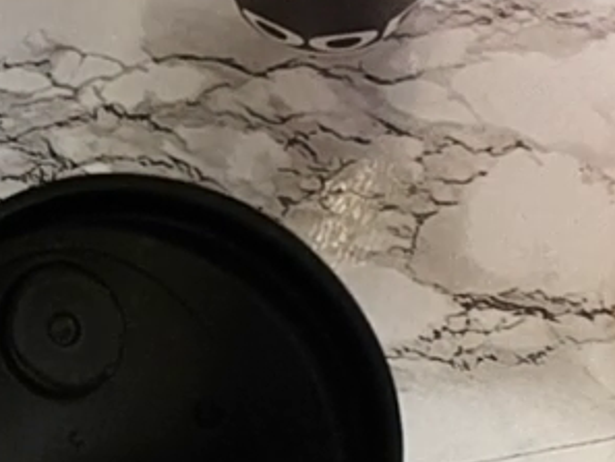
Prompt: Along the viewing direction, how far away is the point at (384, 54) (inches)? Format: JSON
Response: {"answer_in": 8.7}

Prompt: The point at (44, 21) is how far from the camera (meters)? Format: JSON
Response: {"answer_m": 0.223}

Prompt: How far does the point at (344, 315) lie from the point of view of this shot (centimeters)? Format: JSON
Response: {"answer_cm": 10.1}

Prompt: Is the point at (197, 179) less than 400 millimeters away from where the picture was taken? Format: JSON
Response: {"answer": true}

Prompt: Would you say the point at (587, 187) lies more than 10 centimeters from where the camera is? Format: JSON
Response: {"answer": true}

